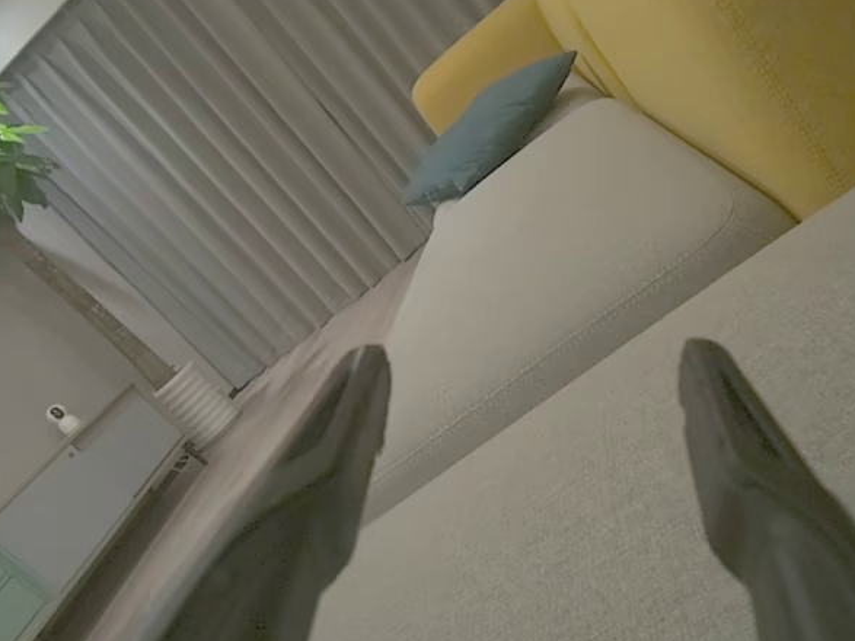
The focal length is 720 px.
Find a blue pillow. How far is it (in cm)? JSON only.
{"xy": [487, 136], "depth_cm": 174.3}
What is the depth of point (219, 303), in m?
4.050
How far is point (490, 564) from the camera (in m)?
0.379
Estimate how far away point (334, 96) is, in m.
3.661
